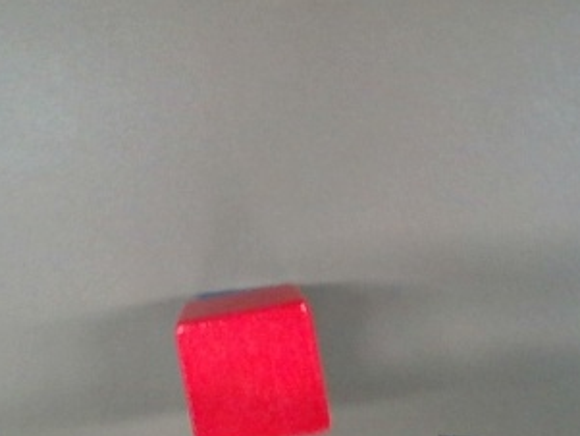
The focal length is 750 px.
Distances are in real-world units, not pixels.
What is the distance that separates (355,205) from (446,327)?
75 millimetres

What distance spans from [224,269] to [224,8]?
0.127 metres

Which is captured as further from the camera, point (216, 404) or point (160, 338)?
point (160, 338)

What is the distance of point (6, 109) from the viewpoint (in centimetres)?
35.6

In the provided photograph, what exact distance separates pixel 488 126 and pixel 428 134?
0.030 m

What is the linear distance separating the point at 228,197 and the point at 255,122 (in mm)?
39

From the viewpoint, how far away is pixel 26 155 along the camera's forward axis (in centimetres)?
35.7

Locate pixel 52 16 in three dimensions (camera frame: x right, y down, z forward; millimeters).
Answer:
(-115, -98, 355)

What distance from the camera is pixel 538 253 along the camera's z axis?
0.375m

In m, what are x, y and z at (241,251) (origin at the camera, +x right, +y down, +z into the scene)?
(-0.024, 0.016, 0.366)

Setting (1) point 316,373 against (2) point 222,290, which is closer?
(1) point 316,373

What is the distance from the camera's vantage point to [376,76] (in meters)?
0.366

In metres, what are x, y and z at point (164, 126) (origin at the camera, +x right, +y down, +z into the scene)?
(-0.061, -0.045, 0.361)

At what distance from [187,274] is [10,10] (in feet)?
0.506

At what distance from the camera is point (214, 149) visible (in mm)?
363

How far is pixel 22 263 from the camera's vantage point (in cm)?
36.0

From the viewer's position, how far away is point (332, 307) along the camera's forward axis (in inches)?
14.59

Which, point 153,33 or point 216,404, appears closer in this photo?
point 216,404

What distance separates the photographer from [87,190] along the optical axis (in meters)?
0.360

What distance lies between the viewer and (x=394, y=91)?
0.367 meters

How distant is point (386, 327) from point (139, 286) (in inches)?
4.83
